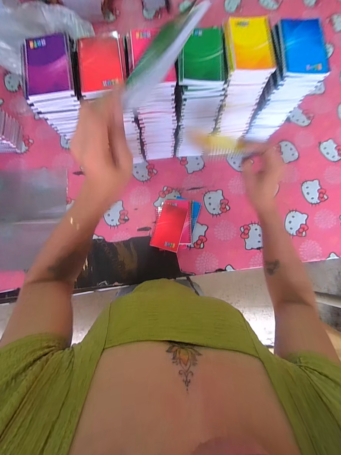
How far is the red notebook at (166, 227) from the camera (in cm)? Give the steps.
Edges: (175, 203), (163, 250)
Physical size ≈ 14.2 cm
Size in pixels = √((175 - 163)² + (250 - 203)²) = 49 px
Focal length ≈ 190 px
Depth = focal length × physical size / size in pixels = 190 × 14.2 / 49 = 55.1 cm
